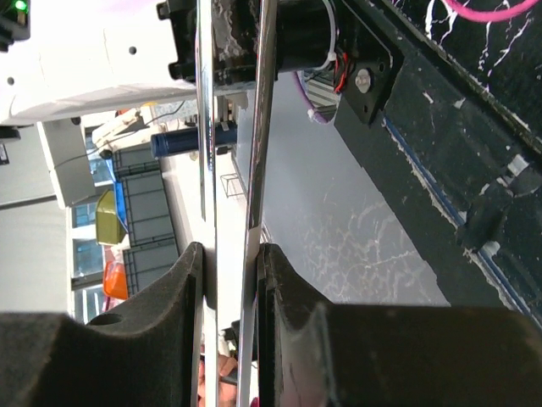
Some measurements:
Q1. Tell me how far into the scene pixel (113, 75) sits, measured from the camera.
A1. around 30.0 cm

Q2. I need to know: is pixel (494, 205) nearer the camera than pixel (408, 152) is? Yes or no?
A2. yes

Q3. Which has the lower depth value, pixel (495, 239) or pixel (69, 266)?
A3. pixel (495, 239)

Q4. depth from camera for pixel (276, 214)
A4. around 67.3 cm

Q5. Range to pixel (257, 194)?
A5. around 13.3 cm

